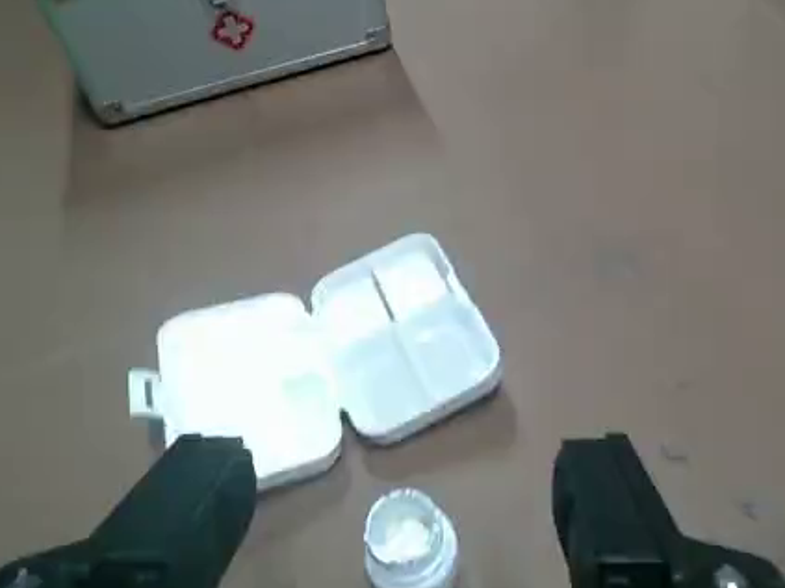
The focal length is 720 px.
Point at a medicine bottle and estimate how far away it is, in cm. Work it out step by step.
Position in the image: (411, 562)
Edge pixels: (364, 565), (458, 559)
Size in the image = sqrt((458 - 364)^2 + (565 - 559)^2) = 94 px
Real size: about 3.3 cm
Depth = focal length * real size / size in the image = 720 * 3.3 / 94 = 25.3 cm
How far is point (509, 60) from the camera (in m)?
0.581
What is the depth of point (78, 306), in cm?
42.7
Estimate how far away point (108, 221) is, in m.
0.487
